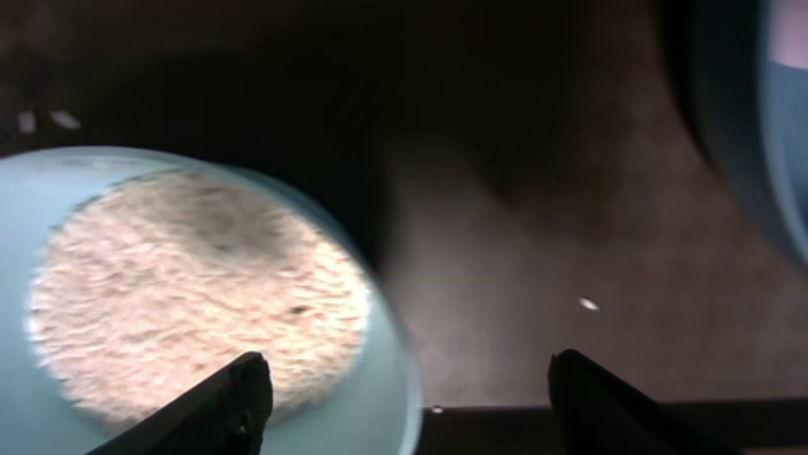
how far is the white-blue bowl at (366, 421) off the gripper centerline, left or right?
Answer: Maybe 0.01 m left.
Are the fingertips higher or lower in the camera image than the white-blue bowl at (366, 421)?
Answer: In the camera image, the fingertips appear higher than the white-blue bowl at (366, 421).
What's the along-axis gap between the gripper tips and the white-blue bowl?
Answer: 0.01 m.
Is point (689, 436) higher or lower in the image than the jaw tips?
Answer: Point (689, 436) is lower in the image.
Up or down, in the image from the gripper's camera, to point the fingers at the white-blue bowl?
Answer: Move the hand down.
